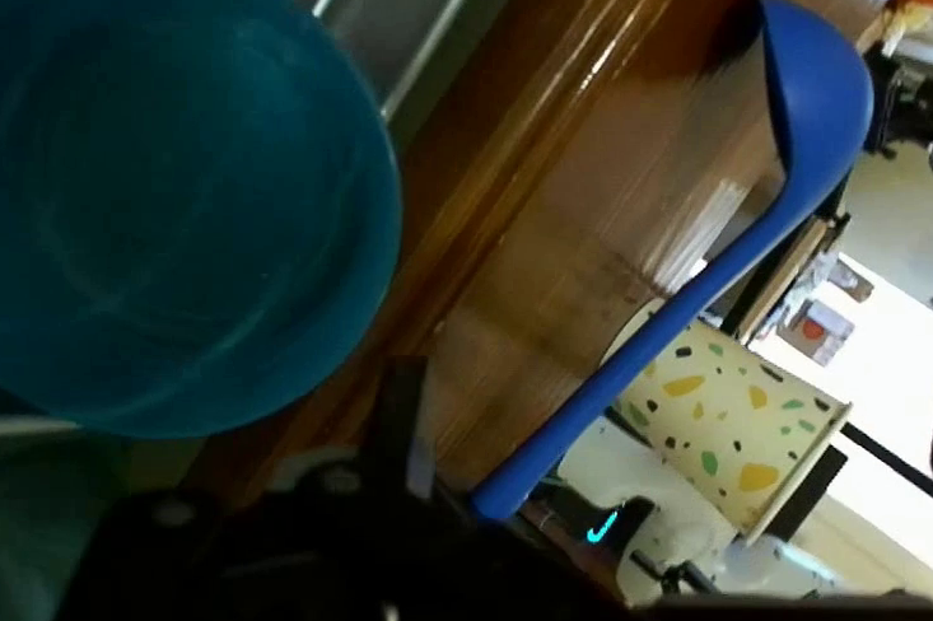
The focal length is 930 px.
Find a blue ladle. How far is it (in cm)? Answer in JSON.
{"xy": [675, 323], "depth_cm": 33.8}
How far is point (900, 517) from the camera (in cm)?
392.4
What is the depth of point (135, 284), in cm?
26.6
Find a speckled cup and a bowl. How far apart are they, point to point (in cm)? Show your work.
Speckled cup: at (727, 411), depth ≈ 44.4 cm
Bowl: at (143, 183), depth ≈ 26.2 cm
Offset in the image plane ≈ 22.5 cm
Depth offset = 44.4 - 26.2 = 18.2 cm
Distance = sqrt(offset in the image plane^2 + depth offset^2) = sqrt(22.5^2 + 18.2^2) = 28.9 cm
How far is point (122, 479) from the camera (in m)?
0.26
